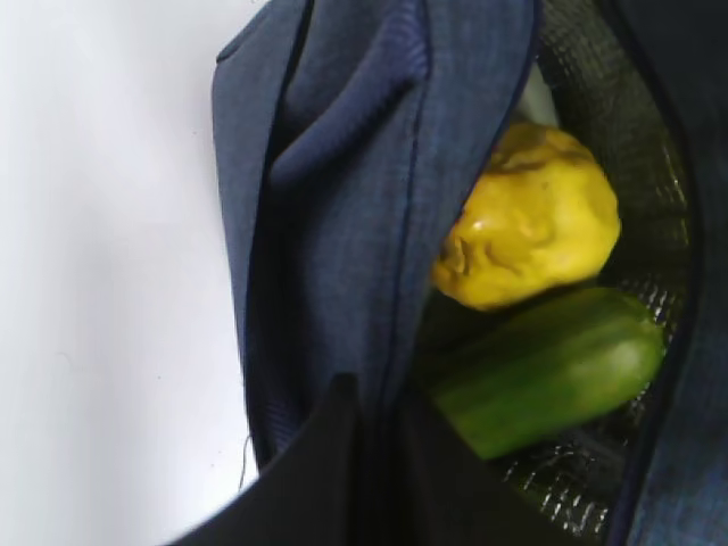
the spot at pixel <403, 403> camera depth	101 millimetres
d(the spot at pixel <203, 393>, the spot at pixel <205, 46>)	198 millimetres
the spot at pixel <348, 438> depth	88 millimetres
estimated depth of the spot at pixel <206, 394>	315 millimetres
the spot at pixel <203, 393> depth estimate	315 millimetres
direct distance the spot at pixel <348, 438>–the spot at pixel <403, 403>	16 millimetres
